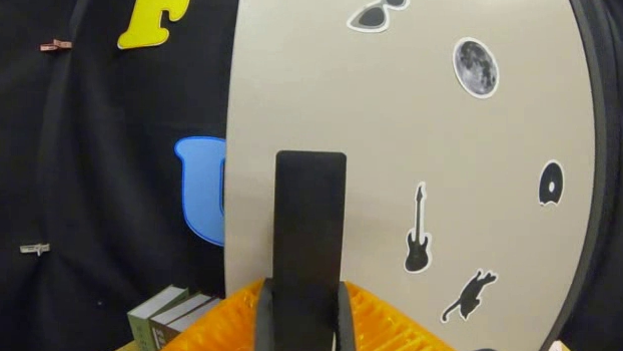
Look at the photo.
(1) Depth reading at the surface at [160, 223]? A rough figure will do. Write numbers in words.
Solution: Eighty centimetres
(2) Does the surface at [233, 170] sit beyond the 40 centimetres mark from the camera?
Solution: No
(3) Quick check: how far is the surface at [160, 223] from the surface at [398, 159]? A rough figure will do. Write numbers in words.
Solution: Seventy-nine centimetres
(4) How far do you reckon the surface at [314, 168] is from the surface at [115, 255]? A rough figure will do. Write numbers in words.
Solution: Ninety-five centimetres
(5) Compute the depth of the surface at [314, 168] in camera coordinates. A rough figure will do. Write numbers in words.
Solution: Fourteen centimetres
(6) How far away from the viewer does the surface at [398, 159] sit? A rough figure will do. Write numbers in words.
Solution: Eighteen centimetres
(7) Which is nearest the camera out of the surface at [46, 75] and the surface at [455, 220]?
Solution: The surface at [455, 220]
